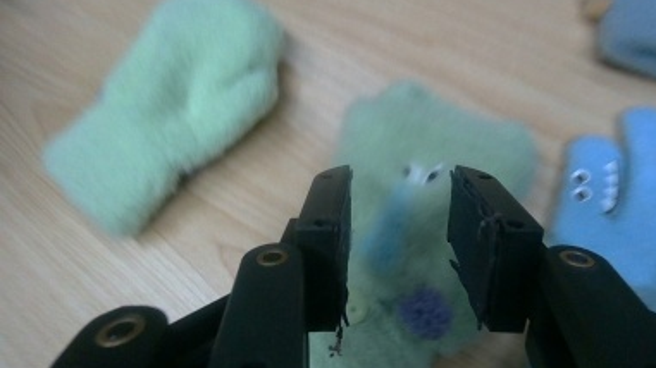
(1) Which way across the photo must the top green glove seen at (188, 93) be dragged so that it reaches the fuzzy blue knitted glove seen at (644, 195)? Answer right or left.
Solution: Right
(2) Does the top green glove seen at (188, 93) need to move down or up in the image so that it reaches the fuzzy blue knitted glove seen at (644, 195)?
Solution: Down
